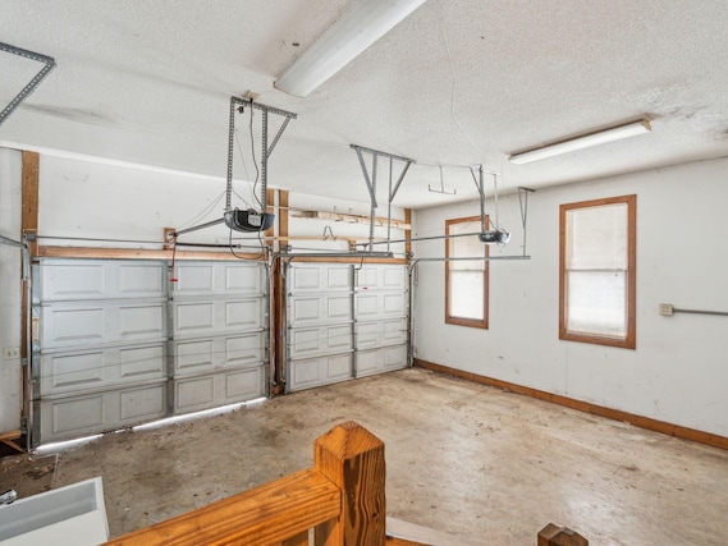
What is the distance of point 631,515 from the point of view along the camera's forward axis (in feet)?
8.35

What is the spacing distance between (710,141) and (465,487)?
11.5 ft

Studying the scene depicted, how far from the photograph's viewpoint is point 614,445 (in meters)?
3.55

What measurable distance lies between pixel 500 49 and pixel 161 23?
5.28 ft

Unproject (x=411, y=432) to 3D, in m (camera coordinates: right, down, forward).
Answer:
(0.50, 1.67, 3.94)

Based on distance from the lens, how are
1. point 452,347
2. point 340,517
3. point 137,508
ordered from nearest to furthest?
1. point 340,517
2. point 137,508
3. point 452,347

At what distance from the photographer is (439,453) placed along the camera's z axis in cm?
348

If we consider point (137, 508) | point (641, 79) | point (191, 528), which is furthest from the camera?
point (137, 508)

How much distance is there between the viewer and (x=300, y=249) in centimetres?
548

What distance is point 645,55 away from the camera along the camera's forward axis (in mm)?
1883

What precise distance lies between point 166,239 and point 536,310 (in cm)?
467

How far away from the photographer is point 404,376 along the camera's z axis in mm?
6081

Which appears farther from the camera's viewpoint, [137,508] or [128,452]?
[128,452]

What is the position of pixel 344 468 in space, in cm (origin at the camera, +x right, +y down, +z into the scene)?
(-3, 34, 65)

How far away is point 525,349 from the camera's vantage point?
5066 millimetres

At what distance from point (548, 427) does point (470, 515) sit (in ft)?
6.14

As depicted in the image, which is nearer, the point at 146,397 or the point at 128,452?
the point at 128,452

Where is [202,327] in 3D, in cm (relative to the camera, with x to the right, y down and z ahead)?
(-192, 66, 461)

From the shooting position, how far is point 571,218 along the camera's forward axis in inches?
184

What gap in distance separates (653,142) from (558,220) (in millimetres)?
1674

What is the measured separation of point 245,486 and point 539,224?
4455 mm

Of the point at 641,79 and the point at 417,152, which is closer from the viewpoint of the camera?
the point at 641,79

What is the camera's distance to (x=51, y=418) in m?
3.78
